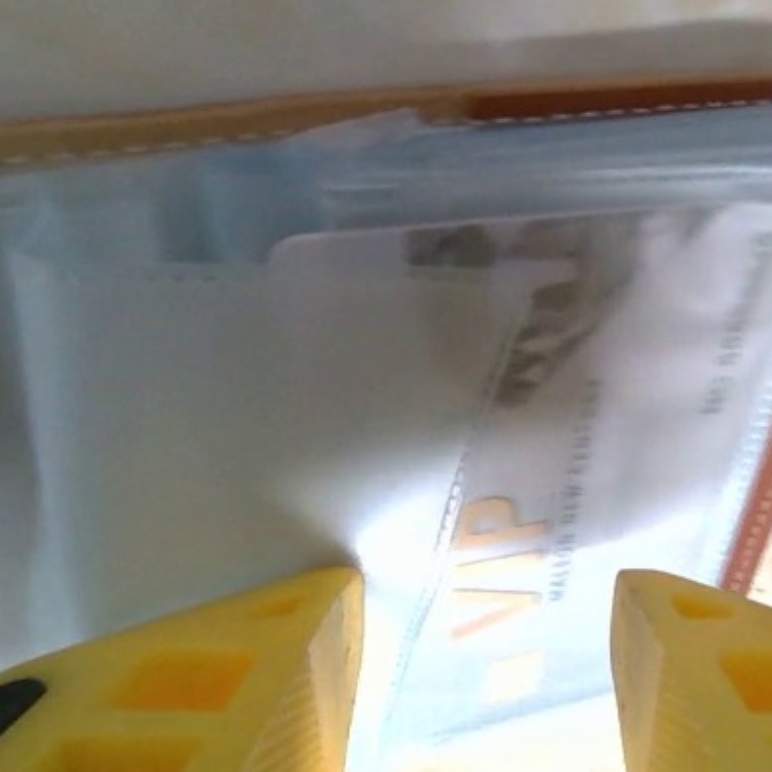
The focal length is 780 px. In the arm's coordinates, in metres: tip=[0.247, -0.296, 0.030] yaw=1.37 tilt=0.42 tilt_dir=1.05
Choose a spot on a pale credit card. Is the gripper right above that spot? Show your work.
Pale credit card: at (591, 413)
Where the gripper would land: (451, 536)
Gap right in the image ≈ 0.019 m
Gap up in the image ≈ 0.016 m
Image right, in the arm's axes = (cos(yaw), sin(yaw)) = (cos(1.37), sin(1.37)) = (0.199, 0.980)
Image up, in the arm's axes = (-sin(yaw), cos(yaw)) = (-0.980, 0.199)
Move = gap right · image right + gap up · image up = 0.019 · (0.199, 0.980) + 0.016 · (-0.980, 0.199) = (-0.012, 0.022) m
Target = tip + move = (0.247, -0.296) + (-0.012, 0.022) = (0.235, -0.274) m
Length of the move = √((-0.012)² + 0.022²) = 0.025 m
Lined up (within 0.02 m)? 0.025 ≥ 0.02, so no
